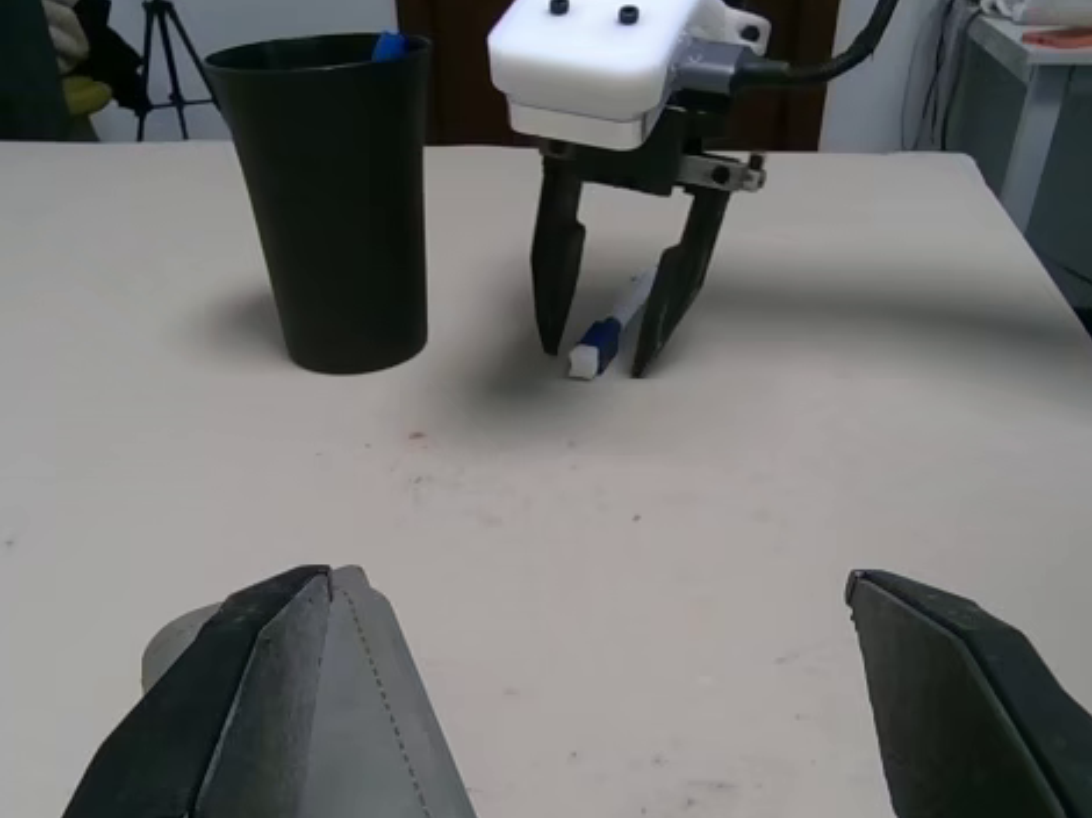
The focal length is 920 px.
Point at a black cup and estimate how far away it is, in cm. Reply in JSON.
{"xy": [324, 117], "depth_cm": 30.4}
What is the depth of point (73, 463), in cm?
32.1
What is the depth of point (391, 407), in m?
0.345
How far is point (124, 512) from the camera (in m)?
0.294
